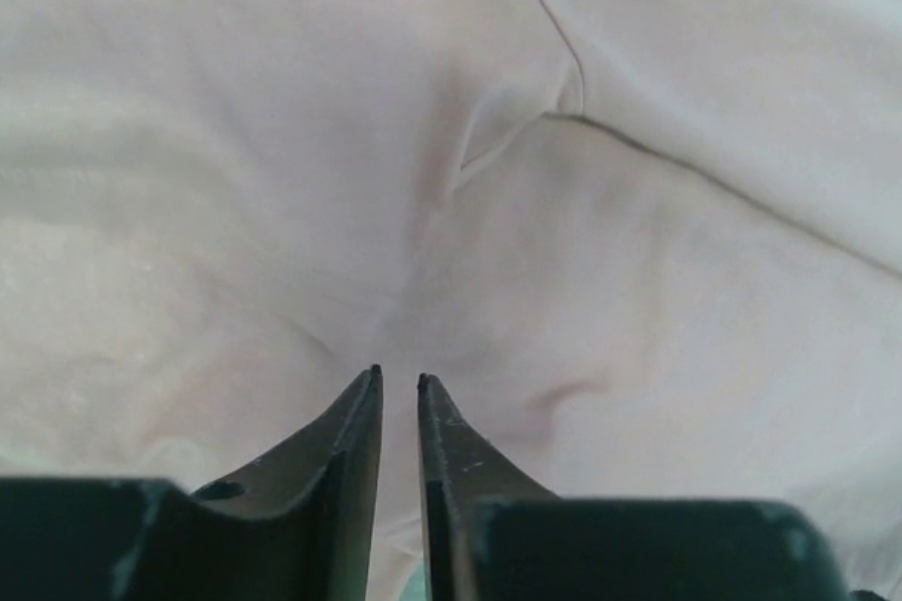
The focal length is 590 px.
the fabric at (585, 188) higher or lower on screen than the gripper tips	higher
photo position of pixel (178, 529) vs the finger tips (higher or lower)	lower
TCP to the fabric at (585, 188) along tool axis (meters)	0.082
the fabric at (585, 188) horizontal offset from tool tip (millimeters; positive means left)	-61
